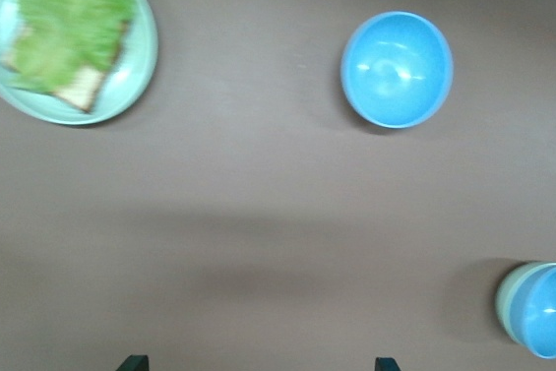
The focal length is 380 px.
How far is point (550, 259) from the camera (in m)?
0.59
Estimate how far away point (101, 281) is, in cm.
52.1
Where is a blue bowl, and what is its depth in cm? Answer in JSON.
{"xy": [397, 62], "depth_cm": 50.1}
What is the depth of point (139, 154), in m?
0.49
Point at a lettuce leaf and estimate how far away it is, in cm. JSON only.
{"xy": [73, 20], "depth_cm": 42.7}
